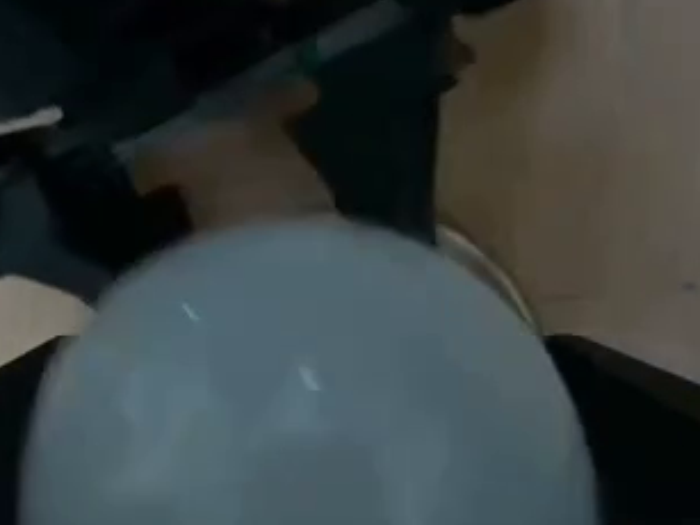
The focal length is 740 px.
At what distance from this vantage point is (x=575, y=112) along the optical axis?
21.6 cm

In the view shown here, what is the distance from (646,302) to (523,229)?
3.8 cm

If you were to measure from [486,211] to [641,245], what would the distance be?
0.04m

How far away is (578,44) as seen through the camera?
0.21 m

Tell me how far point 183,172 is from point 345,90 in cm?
10.6

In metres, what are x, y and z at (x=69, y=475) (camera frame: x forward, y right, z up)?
(0.073, -0.029, -0.022)

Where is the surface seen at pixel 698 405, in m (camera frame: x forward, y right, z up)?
(0.087, 0.038, -0.015)

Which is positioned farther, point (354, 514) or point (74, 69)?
point (74, 69)

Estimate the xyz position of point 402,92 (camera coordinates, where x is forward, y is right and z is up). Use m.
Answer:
(0.154, 0.010, 0.035)

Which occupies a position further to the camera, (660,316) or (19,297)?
(19,297)

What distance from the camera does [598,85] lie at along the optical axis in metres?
0.21

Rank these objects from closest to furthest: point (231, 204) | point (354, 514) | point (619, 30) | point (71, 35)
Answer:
point (354, 514) < point (71, 35) < point (619, 30) < point (231, 204)

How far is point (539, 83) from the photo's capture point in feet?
0.71

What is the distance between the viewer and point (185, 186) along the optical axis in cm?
24.6

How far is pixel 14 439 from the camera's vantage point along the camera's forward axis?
3.01 inches

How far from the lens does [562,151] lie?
8.55 inches

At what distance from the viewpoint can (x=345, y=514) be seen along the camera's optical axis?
71 mm

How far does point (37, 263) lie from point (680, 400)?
157 mm

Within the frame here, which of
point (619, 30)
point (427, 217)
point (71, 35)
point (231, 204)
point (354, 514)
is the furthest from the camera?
point (231, 204)

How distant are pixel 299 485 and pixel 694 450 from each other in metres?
0.04

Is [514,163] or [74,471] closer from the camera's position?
[74,471]

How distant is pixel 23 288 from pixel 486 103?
0.17 m

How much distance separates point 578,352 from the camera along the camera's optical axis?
0.10 m
